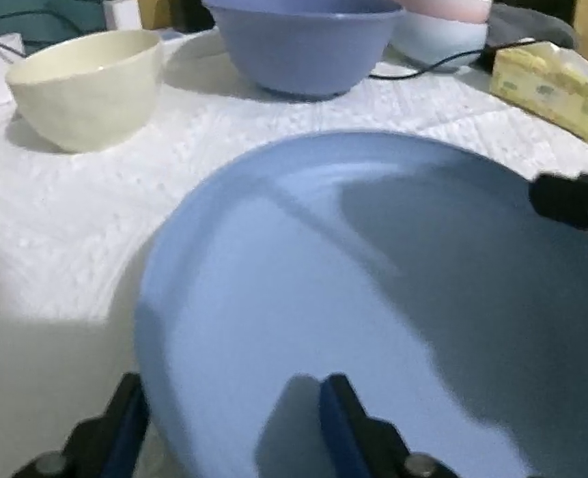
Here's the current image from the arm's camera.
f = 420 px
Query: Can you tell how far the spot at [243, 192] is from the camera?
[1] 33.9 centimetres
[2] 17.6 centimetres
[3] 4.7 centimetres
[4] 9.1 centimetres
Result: 2
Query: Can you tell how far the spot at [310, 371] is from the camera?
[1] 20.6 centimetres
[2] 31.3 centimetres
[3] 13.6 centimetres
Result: 3
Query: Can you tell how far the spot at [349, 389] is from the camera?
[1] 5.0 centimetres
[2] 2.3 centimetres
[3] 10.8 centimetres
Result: 3
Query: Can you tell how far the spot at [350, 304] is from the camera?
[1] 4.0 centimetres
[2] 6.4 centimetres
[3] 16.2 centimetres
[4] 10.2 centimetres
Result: 3
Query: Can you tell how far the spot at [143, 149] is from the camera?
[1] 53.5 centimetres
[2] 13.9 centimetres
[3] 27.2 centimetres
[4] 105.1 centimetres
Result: 3
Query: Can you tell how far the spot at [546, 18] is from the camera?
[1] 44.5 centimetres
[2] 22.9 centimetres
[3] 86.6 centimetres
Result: 1
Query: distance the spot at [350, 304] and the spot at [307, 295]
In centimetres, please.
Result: 1.7 centimetres
